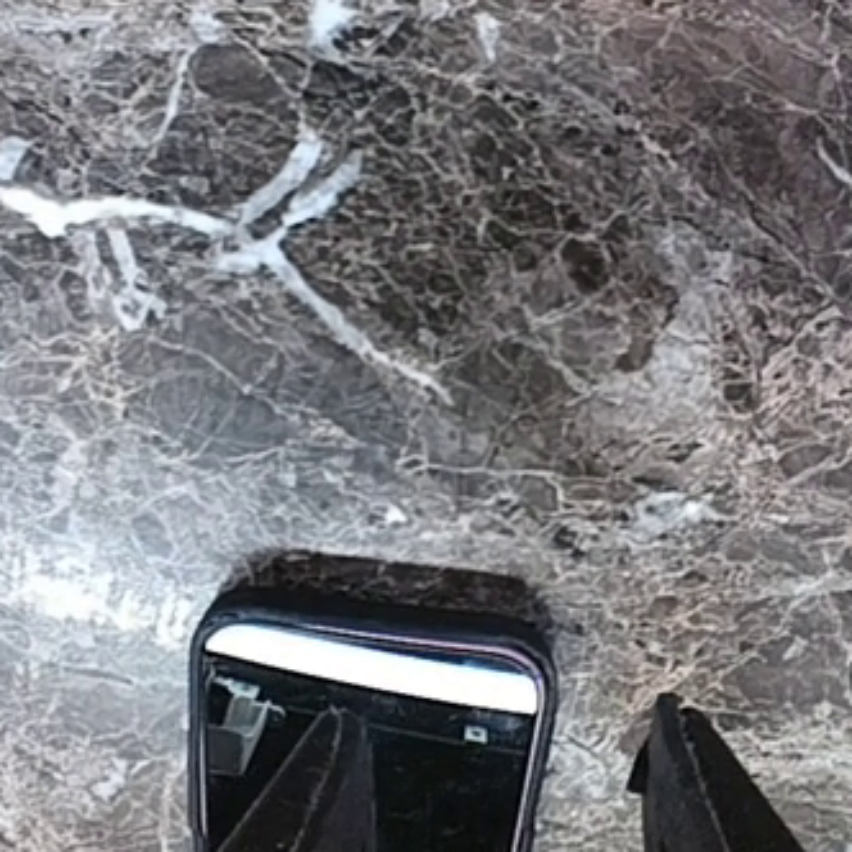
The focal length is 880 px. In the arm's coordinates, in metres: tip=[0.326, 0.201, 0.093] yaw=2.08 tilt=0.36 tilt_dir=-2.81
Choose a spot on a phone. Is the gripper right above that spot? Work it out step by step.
Phone: pixel (424, 650)
Spot straight below the gripper: (485, 528)
Gap right in the image ≈ -0.013 m
Gap up in the image ≈ -0.020 m
Image right, in the arm's axes = (cos(yaw), sin(yaw)) = (cos(2.08), sin(2.08)) = (-0.487, 0.873)
Image up, in the arm's axes = (-sin(yaw), cos(yaw)) = (-0.873, -0.487)
Move = gap right × image right + gap up × image up = -0.013 × (-0.487, 0.873) + (-0.020) × (-0.873, -0.487) = (0.024, -0.002) m
New position = tip + move = (0.326, 0.201) + (0.024, -0.002) = (0.350, 0.199) m
Distance to move = √(0.024² + (-0.002)²) = 0.024 m
Lined up (within 0.02 m)? 0.024 ≥ 0.02, so no
